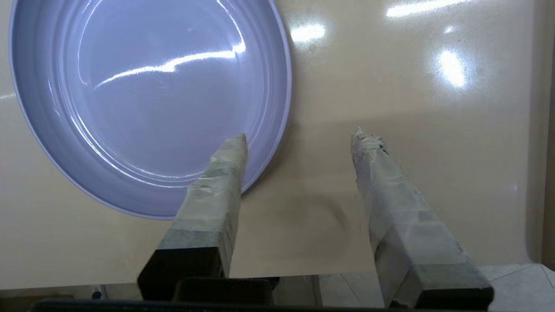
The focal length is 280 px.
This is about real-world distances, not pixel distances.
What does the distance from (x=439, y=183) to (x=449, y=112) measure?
1.99 inches

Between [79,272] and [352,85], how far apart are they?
300mm

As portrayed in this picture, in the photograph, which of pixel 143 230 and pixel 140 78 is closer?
pixel 140 78

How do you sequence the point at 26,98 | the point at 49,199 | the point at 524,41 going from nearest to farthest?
the point at 524,41 < the point at 26,98 < the point at 49,199

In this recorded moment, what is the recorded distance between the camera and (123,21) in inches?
7.79

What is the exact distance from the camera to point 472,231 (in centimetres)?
20.3

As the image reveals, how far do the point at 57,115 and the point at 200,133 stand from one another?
0.116m

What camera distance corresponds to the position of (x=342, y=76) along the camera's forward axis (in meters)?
0.190

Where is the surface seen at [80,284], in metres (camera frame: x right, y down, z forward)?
(-0.193, 0.125, 0.268)

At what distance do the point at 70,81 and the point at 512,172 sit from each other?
33.1 cm

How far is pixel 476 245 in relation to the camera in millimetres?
205

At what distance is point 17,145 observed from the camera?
24.1 cm

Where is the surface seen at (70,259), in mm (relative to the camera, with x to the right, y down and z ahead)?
(-198, 98, 263)

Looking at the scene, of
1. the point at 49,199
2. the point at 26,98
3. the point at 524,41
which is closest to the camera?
the point at 524,41

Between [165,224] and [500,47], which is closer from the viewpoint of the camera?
[500,47]

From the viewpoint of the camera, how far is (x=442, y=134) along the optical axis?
0.623 feet

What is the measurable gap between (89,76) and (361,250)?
0.251 meters

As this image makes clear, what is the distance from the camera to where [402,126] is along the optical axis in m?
0.192

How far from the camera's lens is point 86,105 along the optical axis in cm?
22.0

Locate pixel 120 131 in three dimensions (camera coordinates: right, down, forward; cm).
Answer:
(-12.8, -2.1, 22.3)

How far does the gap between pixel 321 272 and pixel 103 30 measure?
0.817ft

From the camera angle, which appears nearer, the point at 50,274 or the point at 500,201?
the point at 500,201

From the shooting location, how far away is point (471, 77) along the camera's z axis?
0.588 ft
